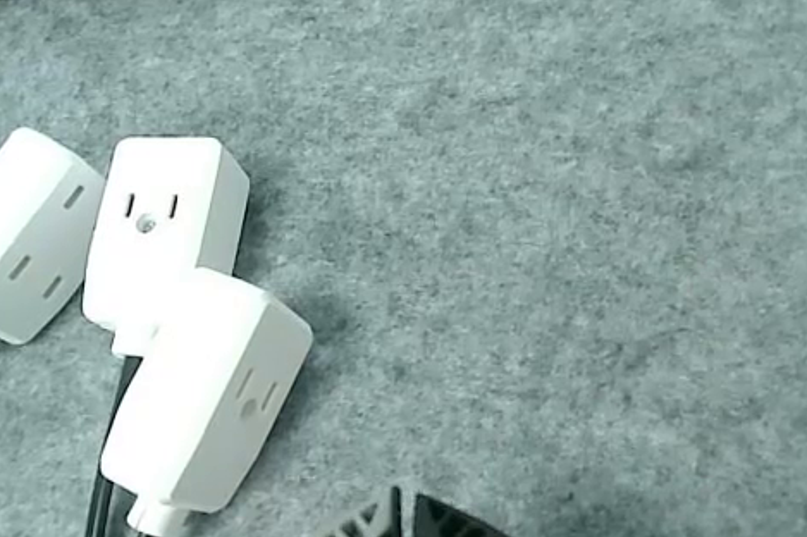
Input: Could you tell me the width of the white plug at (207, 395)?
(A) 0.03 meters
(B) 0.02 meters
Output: (A) 0.03 meters
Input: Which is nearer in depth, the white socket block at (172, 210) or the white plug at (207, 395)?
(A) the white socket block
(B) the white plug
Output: (B) the white plug
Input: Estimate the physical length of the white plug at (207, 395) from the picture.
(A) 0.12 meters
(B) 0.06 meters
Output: (B) 0.06 meters
